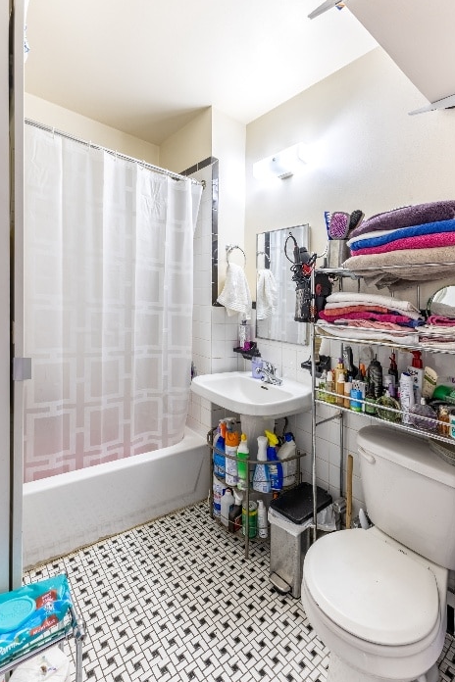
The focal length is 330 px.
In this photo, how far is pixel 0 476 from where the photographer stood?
2.35 feet

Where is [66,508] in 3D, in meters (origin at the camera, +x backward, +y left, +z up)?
(-1.67, 0.83, -0.86)

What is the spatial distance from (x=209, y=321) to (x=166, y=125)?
1384 mm

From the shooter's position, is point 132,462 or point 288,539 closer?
point 288,539

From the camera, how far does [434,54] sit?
3.52ft

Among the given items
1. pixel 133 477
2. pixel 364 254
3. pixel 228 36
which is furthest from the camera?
pixel 133 477

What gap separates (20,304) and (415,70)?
56.7 inches

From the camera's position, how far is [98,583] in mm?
1521

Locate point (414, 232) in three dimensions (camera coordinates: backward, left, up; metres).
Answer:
(-1.14, -0.63, 0.36)

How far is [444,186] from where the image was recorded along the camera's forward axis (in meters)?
1.33

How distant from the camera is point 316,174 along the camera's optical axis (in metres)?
1.80

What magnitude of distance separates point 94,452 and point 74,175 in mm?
1461

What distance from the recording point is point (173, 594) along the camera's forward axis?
1473 millimetres

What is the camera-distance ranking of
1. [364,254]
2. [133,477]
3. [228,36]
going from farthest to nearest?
[133,477]
[228,36]
[364,254]

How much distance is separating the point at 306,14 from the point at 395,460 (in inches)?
72.1

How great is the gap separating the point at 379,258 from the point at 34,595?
1.39 metres

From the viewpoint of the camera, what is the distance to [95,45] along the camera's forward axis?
161cm

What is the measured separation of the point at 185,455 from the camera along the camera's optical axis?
81.9 inches

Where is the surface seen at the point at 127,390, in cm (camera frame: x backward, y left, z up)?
(-194, 59, -29)

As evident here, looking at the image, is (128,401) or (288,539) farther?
(128,401)

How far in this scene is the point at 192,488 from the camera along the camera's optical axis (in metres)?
2.13

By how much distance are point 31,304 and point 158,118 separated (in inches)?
59.2
